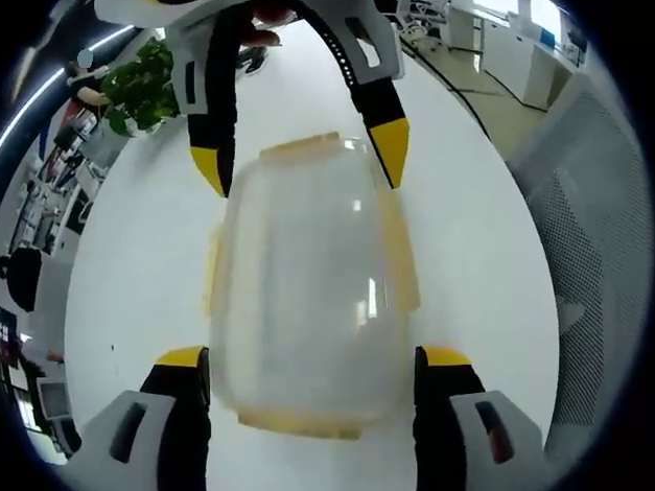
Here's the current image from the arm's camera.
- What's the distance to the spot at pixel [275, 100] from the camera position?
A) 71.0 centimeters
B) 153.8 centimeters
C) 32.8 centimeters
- C
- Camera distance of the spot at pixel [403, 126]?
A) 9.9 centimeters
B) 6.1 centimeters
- A
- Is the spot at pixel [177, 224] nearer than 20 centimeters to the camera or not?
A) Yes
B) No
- B
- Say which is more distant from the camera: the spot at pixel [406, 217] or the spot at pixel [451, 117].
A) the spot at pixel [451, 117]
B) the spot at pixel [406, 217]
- A
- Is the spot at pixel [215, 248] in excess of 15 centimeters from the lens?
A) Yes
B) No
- A
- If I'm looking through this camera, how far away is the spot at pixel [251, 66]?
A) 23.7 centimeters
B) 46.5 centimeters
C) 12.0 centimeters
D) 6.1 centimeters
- B
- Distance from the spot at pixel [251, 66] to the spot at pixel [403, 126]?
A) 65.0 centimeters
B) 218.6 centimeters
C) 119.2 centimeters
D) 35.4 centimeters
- A
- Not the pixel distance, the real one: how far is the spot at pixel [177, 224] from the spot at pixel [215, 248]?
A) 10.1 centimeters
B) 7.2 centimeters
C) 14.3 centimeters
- A
